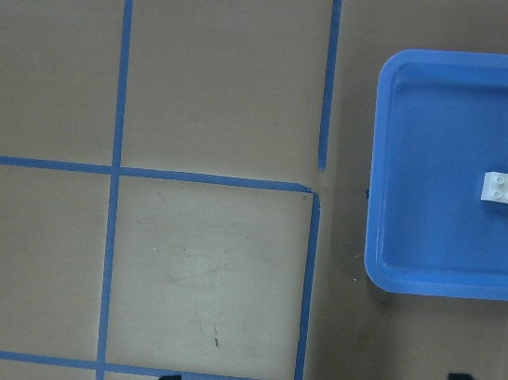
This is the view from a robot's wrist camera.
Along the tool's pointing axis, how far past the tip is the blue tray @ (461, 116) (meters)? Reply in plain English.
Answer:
0.347 m from the fingertips.
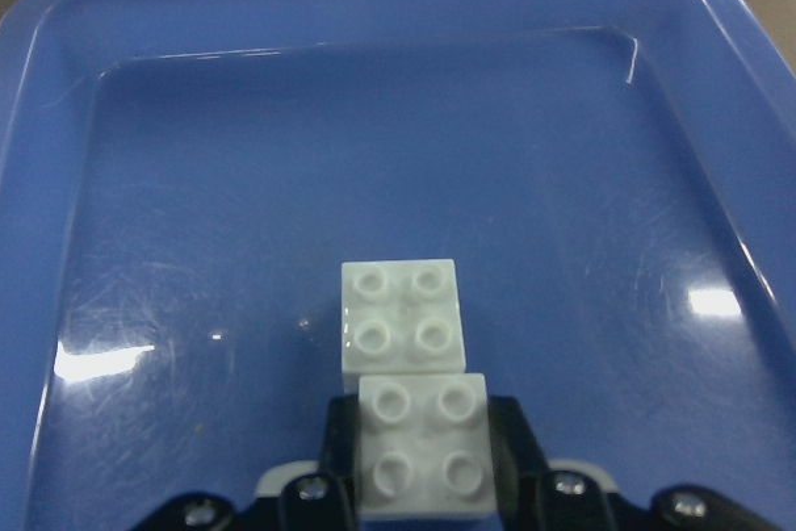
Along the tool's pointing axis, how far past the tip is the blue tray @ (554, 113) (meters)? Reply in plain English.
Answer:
0.078 m from the fingertips.
